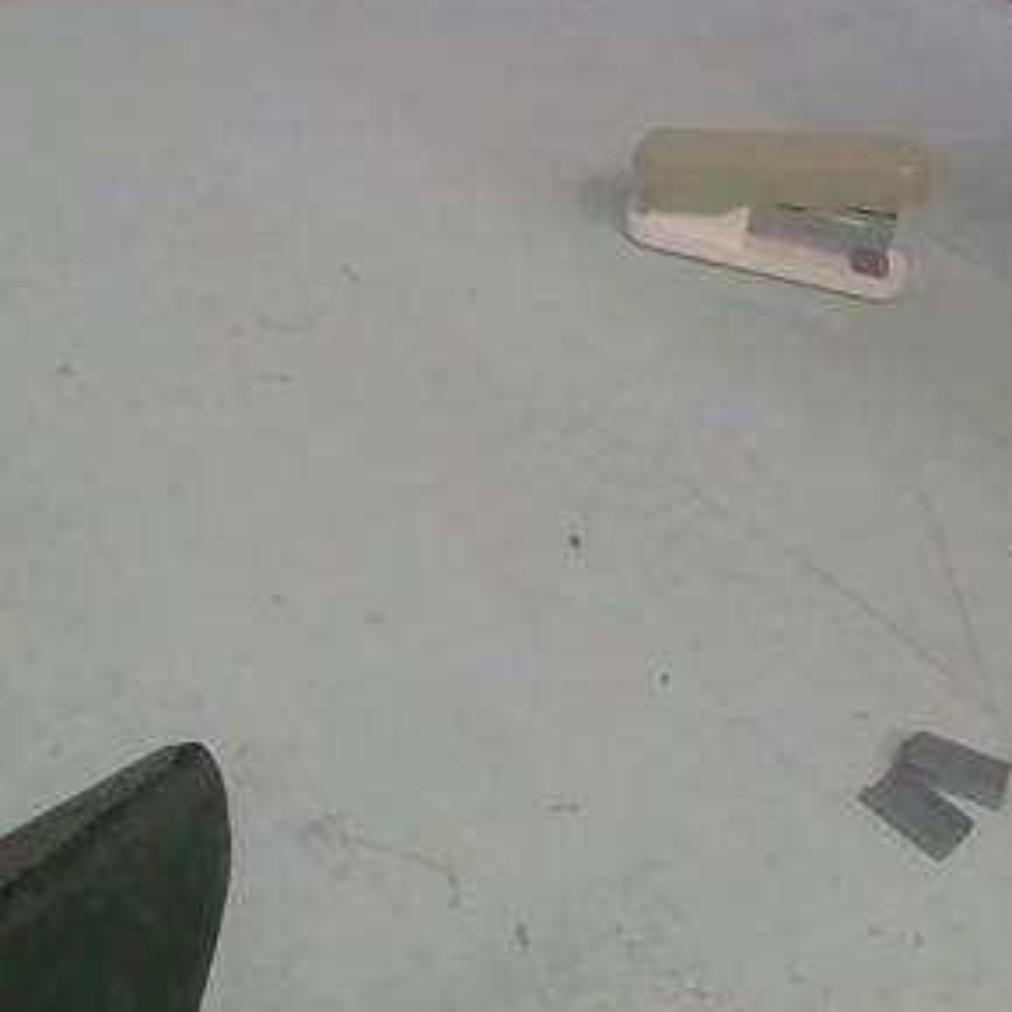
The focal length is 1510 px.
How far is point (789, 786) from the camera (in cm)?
37.9
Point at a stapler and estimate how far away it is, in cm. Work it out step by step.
Location: (779, 208)
Edges: (636, 163), (896, 221)
Apparent span = √((896 − 636)² + (221 − 163)²) = 266 px
Physical span ≈ 9.7 cm
Distance = focal length × physical span / apparent span = 1510 × 9.7 / 266 = 55.1 cm
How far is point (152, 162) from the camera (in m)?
0.538
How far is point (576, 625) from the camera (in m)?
0.407
